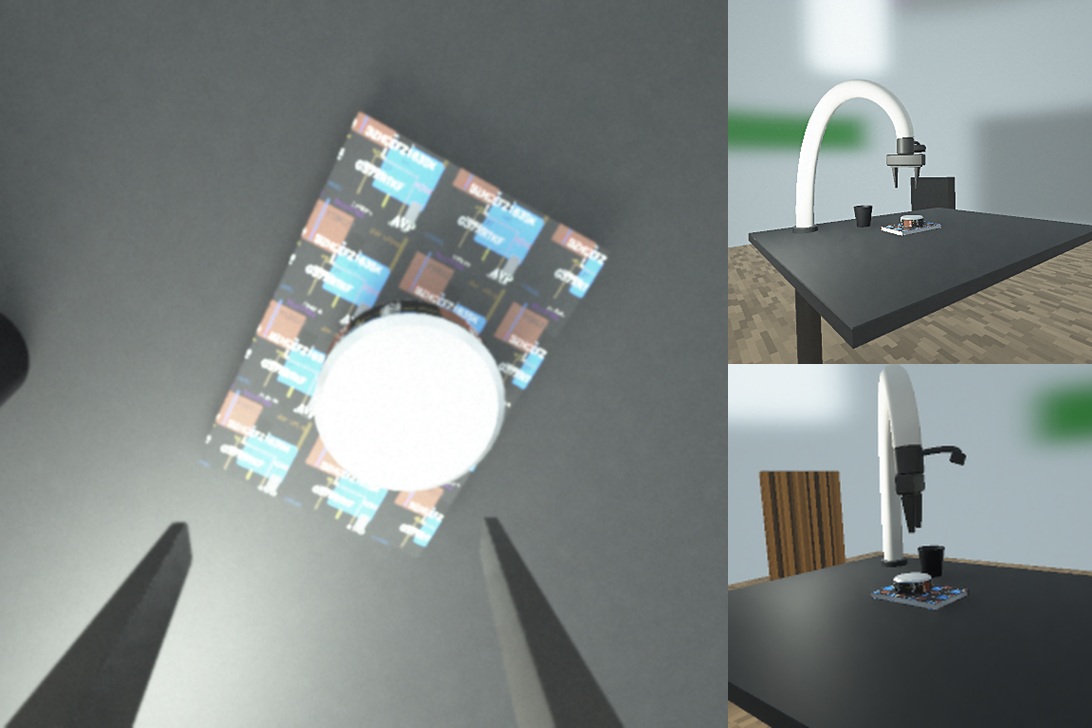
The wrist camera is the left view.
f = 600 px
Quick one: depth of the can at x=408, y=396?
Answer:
approx. 26.2 cm
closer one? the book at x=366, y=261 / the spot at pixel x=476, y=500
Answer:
the book at x=366, y=261
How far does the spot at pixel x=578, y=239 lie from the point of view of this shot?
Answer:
approx. 27.1 cm
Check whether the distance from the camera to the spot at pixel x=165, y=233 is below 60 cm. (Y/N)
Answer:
Y
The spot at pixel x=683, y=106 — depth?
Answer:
approx. 26.4 cm
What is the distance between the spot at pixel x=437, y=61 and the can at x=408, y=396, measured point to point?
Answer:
approx. 14.7 cm
